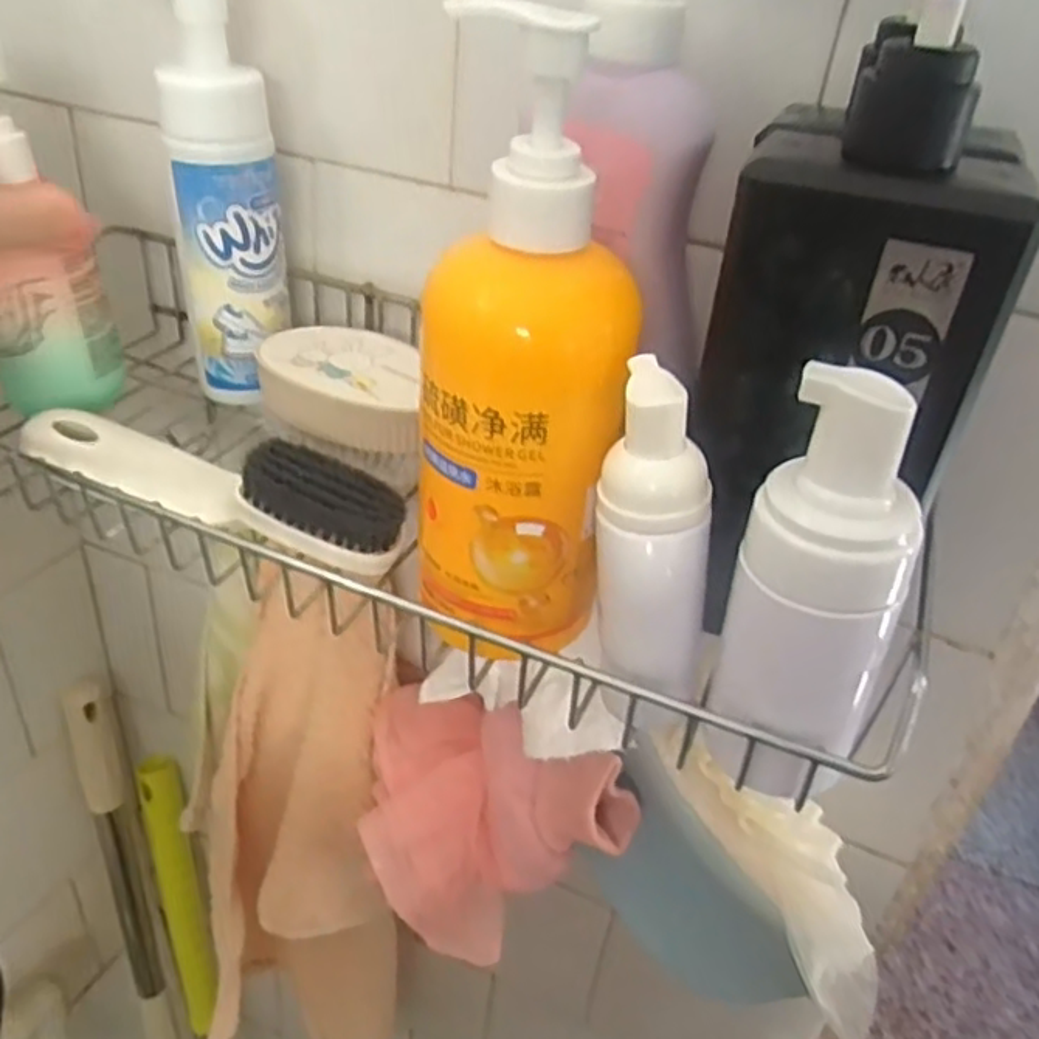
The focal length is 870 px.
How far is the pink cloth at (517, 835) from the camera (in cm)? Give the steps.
Edges: (357, 824), (638, 824)
True size across the view ≈ 15.0 cm
Size in pixels = 638 − 357 = 281 px
Distance from the camera = focal length × true size ÷ size in pixels = 870 × 15.0 ÷ 281 = 46.4 cm
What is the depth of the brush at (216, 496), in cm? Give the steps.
Edges: (21, 439), (409, 546)
True size across the view ≈ 16.5 cm
Size in pixels = √((409 − 21)² + (546 − 439)²) = 402 px
Distance from the camera = focal length × true size ÷ size in pixels = 870 × 16.5 ÷ 402 = 35.7 cm
